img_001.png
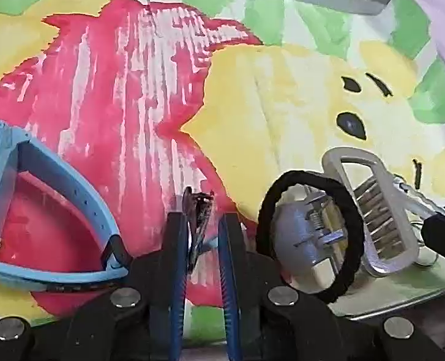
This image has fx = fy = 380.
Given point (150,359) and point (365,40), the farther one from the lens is point (365,40).
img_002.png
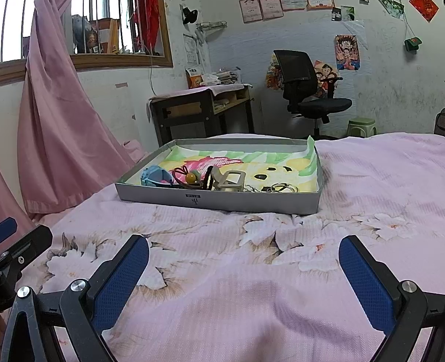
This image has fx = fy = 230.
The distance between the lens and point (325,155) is 47.7 cm.
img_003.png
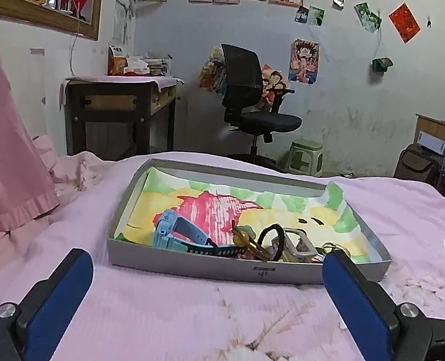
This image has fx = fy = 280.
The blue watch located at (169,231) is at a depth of 28.7 cm.
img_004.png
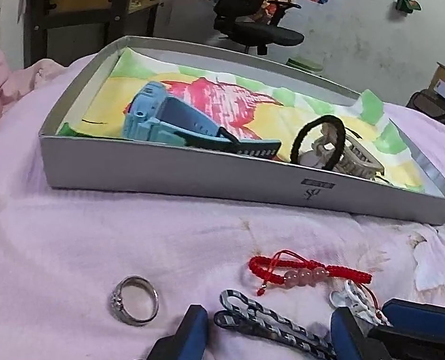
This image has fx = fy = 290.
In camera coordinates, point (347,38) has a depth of 198.3 cm.
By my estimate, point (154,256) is 12.2 cm from the camera.
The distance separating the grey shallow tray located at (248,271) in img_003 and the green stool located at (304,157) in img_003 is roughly 198.0 cm.
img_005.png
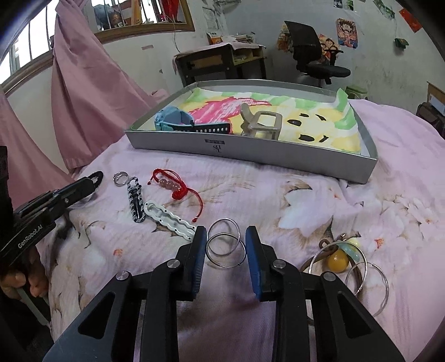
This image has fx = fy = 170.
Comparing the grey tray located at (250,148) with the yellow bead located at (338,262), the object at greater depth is the grey tray.
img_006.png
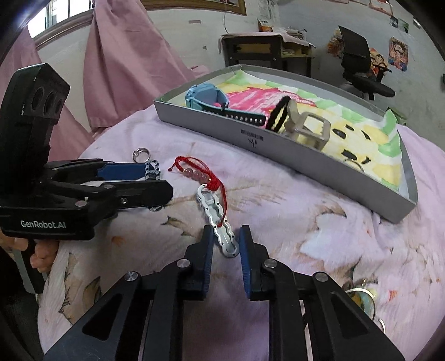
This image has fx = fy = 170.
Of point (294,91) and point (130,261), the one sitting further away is point (294,91).
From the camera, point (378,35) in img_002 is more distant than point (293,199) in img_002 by 119.0 cm.
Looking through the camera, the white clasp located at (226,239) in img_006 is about 10.8 cm away.
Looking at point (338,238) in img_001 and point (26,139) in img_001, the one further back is point (338,238) in img_001.
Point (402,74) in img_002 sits 154.4 cm from the camera.
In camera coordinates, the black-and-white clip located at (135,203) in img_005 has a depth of 14.2 cm.
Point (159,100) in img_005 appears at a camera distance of 70.9 cm.
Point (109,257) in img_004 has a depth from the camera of 11.7 cm.
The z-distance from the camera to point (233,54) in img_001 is 22.1 cm.
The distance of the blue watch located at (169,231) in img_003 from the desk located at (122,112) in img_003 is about 90.1 cm.
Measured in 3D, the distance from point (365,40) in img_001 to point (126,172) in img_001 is 23.2 cm.
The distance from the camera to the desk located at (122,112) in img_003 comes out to 105.0 cm.
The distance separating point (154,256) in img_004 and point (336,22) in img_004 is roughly 236.3 cm.
